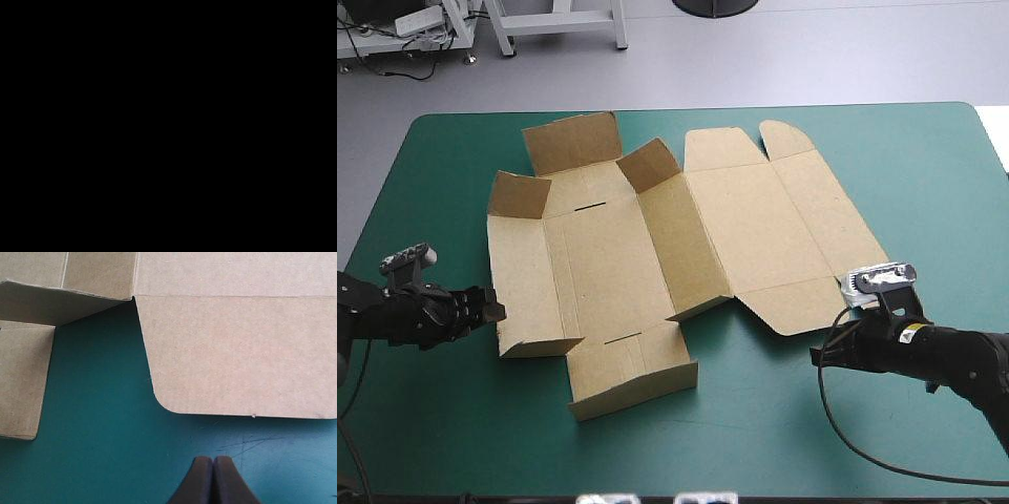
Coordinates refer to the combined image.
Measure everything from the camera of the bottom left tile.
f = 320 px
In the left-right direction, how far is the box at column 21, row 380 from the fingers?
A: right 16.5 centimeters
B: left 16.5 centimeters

B: left 16.5 centimeters

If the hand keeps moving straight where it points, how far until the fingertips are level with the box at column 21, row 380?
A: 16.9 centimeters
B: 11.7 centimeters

A: 16.9 centimeters

